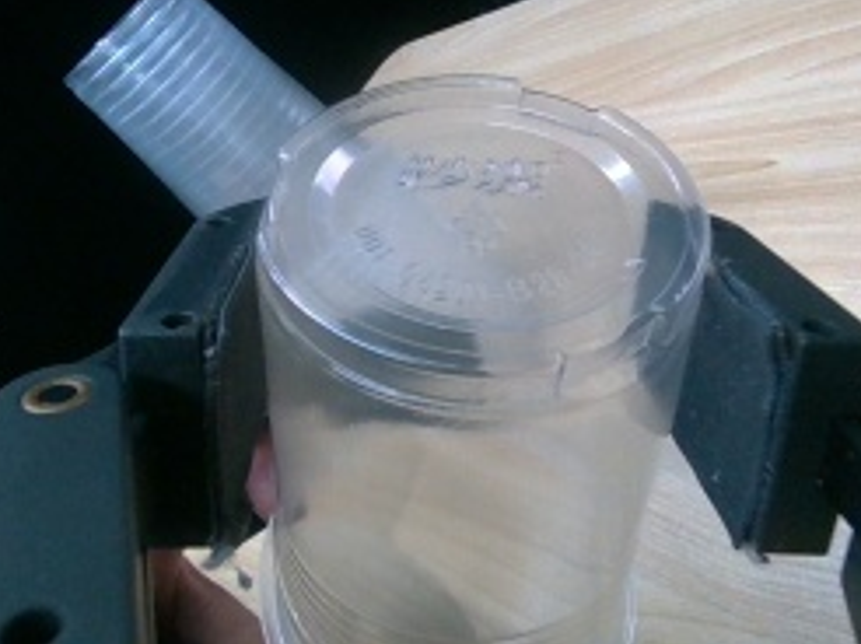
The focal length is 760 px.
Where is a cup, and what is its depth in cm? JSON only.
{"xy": [463, 334], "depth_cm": 7.6}
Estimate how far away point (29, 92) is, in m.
1.112
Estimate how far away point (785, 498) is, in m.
0.078
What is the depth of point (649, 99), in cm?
35.4
